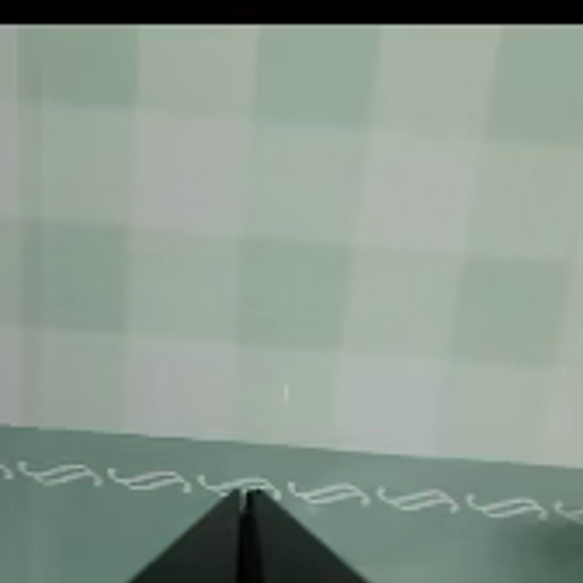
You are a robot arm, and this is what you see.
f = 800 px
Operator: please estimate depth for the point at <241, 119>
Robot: The point at <241, 119> lies at roughly 11.6 inches from the camera.
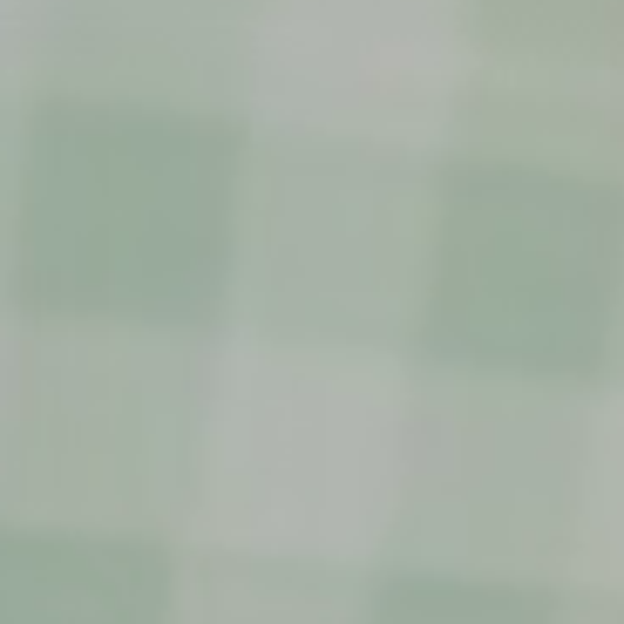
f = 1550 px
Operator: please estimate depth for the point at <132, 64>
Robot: The point at <132, 64> lies at roughly 12.0 inches from the camera.
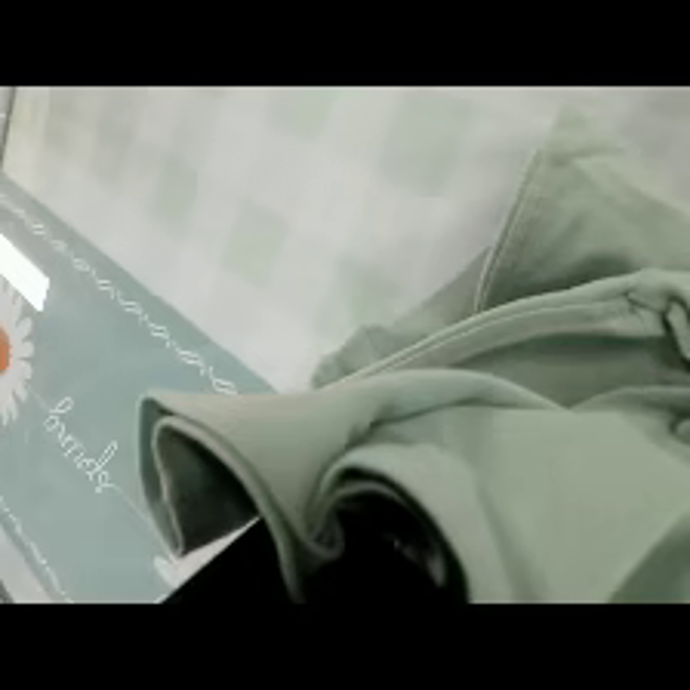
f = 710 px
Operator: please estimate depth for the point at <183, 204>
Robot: The point at <183, 204> lies at roughly 17.1 inches from the camera.
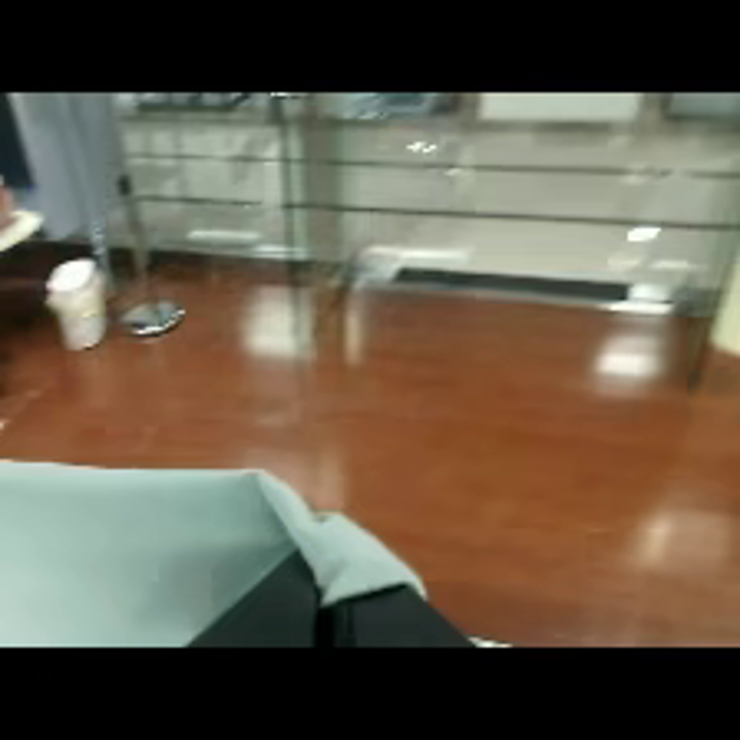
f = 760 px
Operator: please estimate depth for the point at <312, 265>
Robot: The point at <312, 265> lies at roughly 58.6 inches from the camera.
